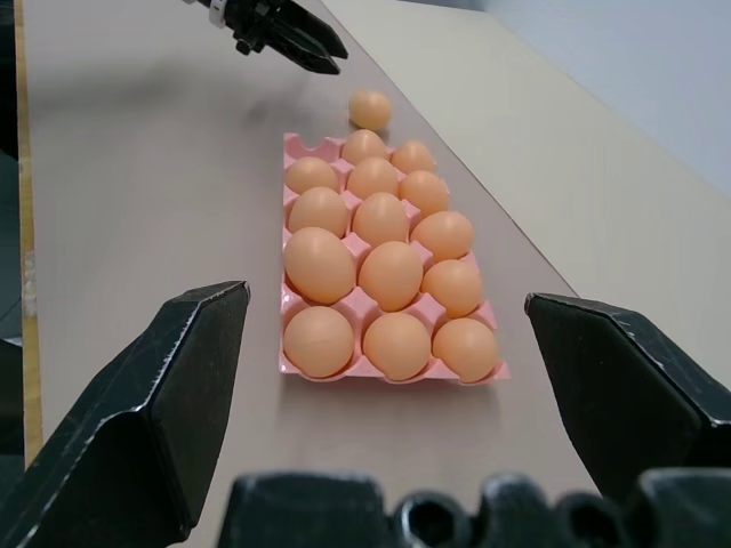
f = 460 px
- the egg at pixel 396,341 real width: 3.7 centimeters
